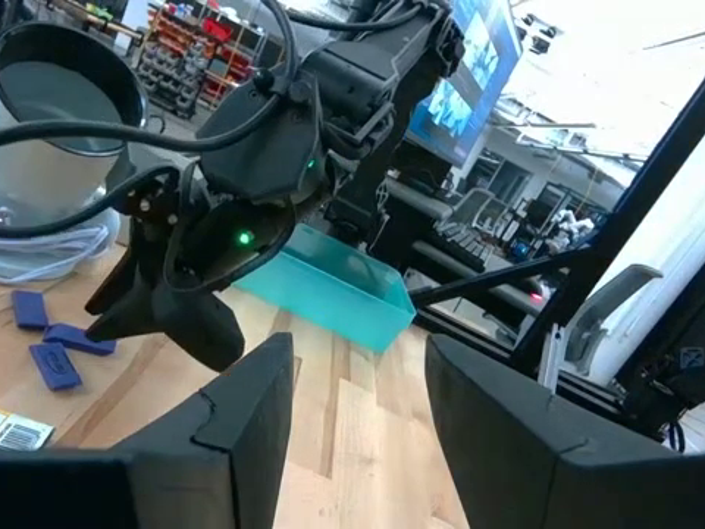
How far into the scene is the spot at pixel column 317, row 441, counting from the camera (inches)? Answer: 13.4 in
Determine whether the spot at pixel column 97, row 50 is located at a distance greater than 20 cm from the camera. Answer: yes
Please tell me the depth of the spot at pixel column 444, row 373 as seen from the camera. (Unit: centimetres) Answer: 9.4 cm
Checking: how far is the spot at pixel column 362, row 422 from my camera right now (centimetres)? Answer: 39.8 cm
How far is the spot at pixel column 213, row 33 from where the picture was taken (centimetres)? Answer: 316.5 cm
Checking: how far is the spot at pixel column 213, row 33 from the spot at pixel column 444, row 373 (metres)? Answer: 3.590 m
